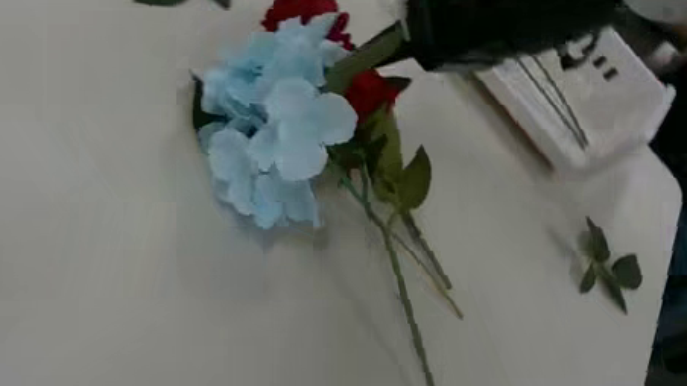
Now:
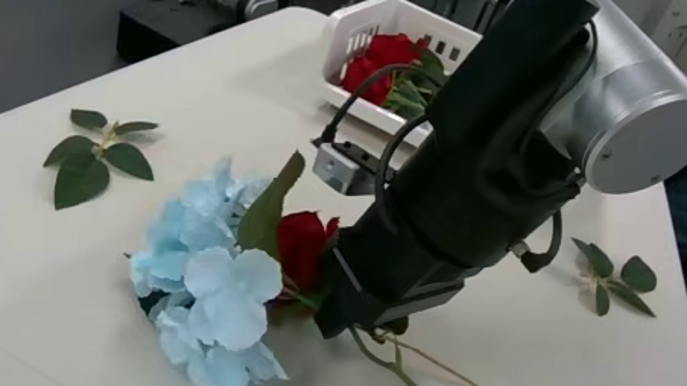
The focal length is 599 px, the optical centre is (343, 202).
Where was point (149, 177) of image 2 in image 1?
[226, 5]
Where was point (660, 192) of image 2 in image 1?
[676, 207]
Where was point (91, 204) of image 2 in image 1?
[166, 10]
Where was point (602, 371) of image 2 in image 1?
[565, 340]
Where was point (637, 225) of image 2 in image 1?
[644, 229]
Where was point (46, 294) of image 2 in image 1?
[107, 79]
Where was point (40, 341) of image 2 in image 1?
[92, 120]
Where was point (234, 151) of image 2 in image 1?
hidden
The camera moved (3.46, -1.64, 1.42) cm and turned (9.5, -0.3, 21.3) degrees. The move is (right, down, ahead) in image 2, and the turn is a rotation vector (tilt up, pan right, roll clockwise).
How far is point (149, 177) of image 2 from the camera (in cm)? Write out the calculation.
Match in image 1: (226, 5)
Lens distortion: small
Corrected for the turn = (226, 5) rotated by (-9.5, 0.3, -21.3) degrees = (189, 161)
Shift in x = 189 - 149 = 40 px
Pixels from centre = 189 - 343 = -154 px
Depth = (focal length * move right - pixels from centre * move ahead) / shift = (599 * 3.46 - (-154) * 1.42) / 40 = (2072.54 - (-218.68)) / 40 = 2291.22 / 40 = 57.3 cm
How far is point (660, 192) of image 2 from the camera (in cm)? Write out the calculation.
Match in image 1: (676, 207)
Lens distortion: small
Corrected for the turn = (676, 207) rotated by (-9.5, 0.3, -21.3) degrees = (677, 182)
Shift in x = 677 - 660 = 17 px
Pixels from centre = 677 - 343 = 334 px
Depth = (focal length * move right - pixels from centre * move ahead) / shift = (599 * 3.46 - 334 * 1.42) / 17 = (2072.54 - 474.28) / 17 = 1598.26 / 17 = 94.0 cm
